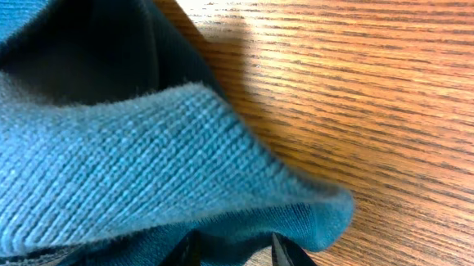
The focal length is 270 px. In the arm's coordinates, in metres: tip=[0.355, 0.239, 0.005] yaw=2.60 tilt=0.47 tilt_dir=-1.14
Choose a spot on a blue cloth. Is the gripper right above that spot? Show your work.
Blue cloth: at (127, 162)
Spot straight below the gripper: (245, 240)
Error right in the image ≈ -0.016 m
Error up in the image ≈ 0.035 m
Image right, in the arm's axes = (cos(yaw), sin(yaw)) = (cos(2.60), sin(2.60)) = (-0.857, 0.516)
Image up, in the arm's axes = (-sin(yaw), cos(yaw)) = (-0.516, -0.857)
Move = error right × image right + error up × image up = -0.016 × (-0.857, 0.516) + 0.035 × (-0.516, -0.857) = (-0.004, -0.038) m
New position = tip + move = (0.355, 0.239) + (-0.004, -0.038) = (0.351, 0.201) m
Length of the move = √((-0.004)² + (-0.038)²) = 0.038 m
Lined up (within 0.02 m)? 0.038 ≥ 0.02, so no
